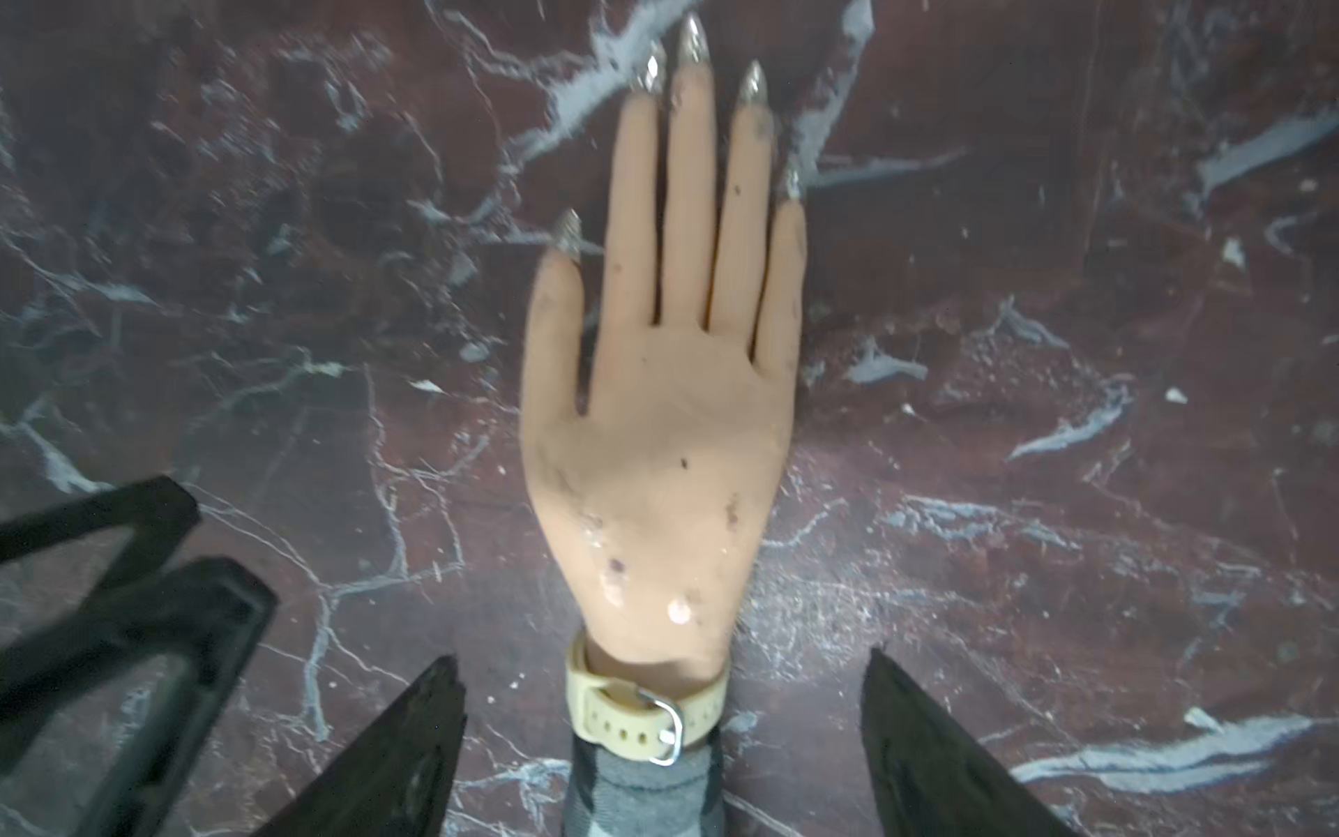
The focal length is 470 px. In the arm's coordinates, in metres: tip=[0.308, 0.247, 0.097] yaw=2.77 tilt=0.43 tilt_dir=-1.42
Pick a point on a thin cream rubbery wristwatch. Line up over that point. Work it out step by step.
Thin cream rubbery wristwatch: pixel (644, 725)
Spot straight below the gripper: (697, 574)
Gap right in the image ≈ -0.014 m
Gap up in the image ≈ -0.039 m
Image right, in the arm's axes = (cos(yaw), sin(yaw)) = (cos(2.77), sin(2.77)) = (-0.932, 0.363)
Image up, in the arm's axes = (-sin(yaw), cos(yaw)) = (-0.363, -0.932)
Move = gap right × image right + gap up × image up = -0.014 × (-0.932, 0.363) + (-0.039) × (-0.363, -0.932) = (0.027, 0.031) m
Goal = tip + move = (0.308, 0.247) + (0.027, 0.031) = (0.335, 0.278) m
Length of the move = √(0.027² + 0.031²) = 0.041 m
Lined up already (within 0.02 m)? 0.041 ≥ 0.02, so no
